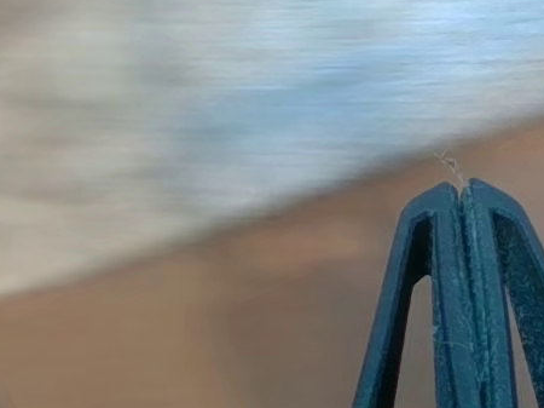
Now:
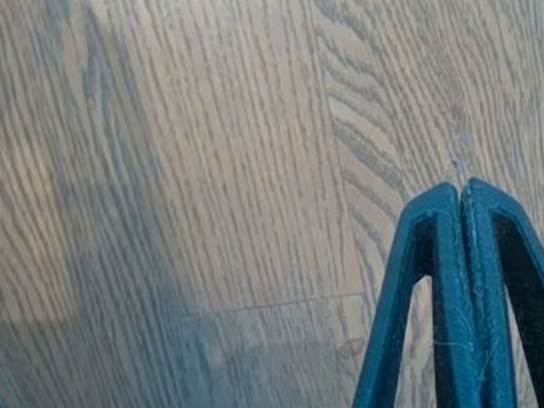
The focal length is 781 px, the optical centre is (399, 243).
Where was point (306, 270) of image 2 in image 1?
out of view
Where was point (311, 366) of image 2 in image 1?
out of view
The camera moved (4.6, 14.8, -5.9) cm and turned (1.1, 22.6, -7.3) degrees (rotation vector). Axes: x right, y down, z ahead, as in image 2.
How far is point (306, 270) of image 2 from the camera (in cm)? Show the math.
Match in image 1: out of view, so can't triangulate
Depth ≈ 50.0 cm
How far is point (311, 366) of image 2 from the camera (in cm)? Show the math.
Match in image 1: out of view, so can't triangulate
Depth ≈ 53.1 cm
